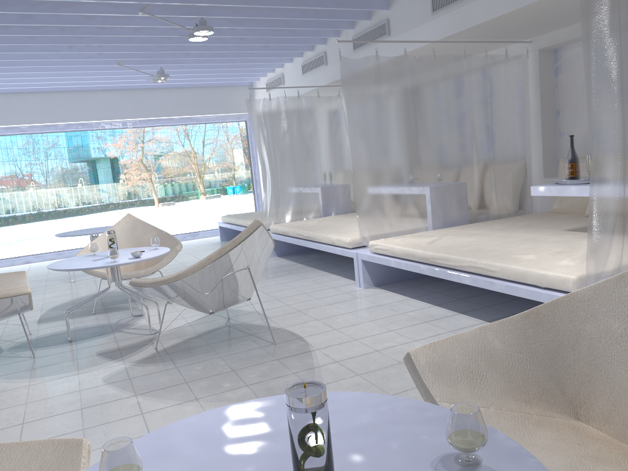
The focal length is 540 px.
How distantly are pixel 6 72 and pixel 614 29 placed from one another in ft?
21.2

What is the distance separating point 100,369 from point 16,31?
347 centimetres

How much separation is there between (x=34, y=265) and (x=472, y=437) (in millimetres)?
8087

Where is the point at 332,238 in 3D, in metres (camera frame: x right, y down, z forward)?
(0.17, 0.03, 4.82)

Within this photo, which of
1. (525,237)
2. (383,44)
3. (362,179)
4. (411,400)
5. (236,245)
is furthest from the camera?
(383,44)

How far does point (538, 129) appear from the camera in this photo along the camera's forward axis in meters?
5.11

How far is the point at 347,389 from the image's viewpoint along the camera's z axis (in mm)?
2522

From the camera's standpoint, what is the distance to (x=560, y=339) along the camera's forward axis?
165cm

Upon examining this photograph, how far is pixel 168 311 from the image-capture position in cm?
433

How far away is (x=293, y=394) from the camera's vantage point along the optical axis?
795 mm

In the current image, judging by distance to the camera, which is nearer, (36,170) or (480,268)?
(480,268)

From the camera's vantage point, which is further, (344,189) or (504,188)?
(344,189)

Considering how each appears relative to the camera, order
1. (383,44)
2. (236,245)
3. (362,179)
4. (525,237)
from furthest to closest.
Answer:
(383,44), (362,179), (525,237), (236,245)

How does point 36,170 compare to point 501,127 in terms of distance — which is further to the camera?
point 36,170

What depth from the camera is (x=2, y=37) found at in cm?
516

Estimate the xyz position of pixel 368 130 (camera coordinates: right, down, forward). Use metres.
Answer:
(0.44, -0.85, 4.40)

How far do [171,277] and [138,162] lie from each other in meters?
7.66

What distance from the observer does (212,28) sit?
4.61 meters

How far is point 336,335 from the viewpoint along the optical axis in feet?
10.9

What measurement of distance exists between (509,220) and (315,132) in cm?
276

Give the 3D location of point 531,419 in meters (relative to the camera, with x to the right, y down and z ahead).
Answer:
(0.60, 0.51, 1.50)

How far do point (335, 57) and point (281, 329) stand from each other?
156 inches

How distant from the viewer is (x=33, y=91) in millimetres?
7751
